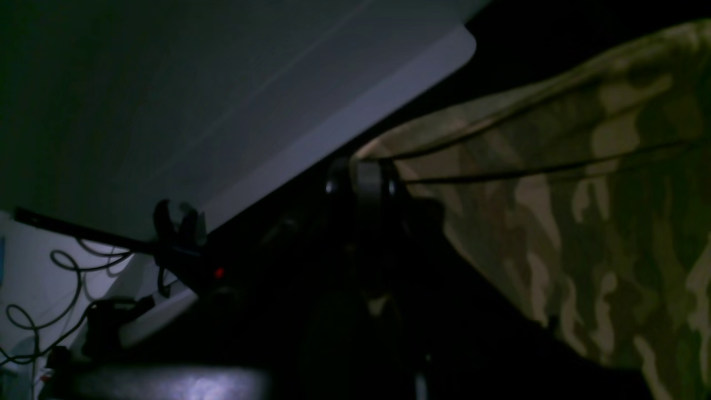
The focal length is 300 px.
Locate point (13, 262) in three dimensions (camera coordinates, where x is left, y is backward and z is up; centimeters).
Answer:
(110.8, -93.4, -18.9)

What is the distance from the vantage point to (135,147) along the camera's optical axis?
393mm

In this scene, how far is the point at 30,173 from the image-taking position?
14.81 inches

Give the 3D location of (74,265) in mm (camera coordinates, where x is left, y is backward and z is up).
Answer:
(672, -695, -147)

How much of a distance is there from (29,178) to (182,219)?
18.3cm

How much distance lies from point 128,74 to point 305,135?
0.22 metres

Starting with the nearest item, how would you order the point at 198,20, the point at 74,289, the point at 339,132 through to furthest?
1. the point at 198,20
2. the point at 339,132
3. the point at 74,289

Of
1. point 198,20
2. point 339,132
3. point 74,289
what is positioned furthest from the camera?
point 74,289

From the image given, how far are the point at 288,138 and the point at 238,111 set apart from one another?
8.1 cm

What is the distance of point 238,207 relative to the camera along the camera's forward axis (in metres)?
0.47

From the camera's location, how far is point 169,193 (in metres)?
0.46

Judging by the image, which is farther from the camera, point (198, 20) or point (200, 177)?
point (200, 177)

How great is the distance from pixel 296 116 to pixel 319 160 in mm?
71

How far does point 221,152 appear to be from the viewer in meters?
0.44

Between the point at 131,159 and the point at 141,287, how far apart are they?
244mm

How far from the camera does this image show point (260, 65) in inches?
14.12

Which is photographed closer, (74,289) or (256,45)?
(256,45)

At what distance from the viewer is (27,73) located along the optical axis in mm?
296

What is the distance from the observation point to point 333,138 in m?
0.43

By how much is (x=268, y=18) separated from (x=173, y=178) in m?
0.27

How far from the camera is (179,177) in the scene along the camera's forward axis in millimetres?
447

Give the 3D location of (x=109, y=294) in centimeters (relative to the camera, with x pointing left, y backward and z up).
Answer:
(47.4, -56.1, -17.2)
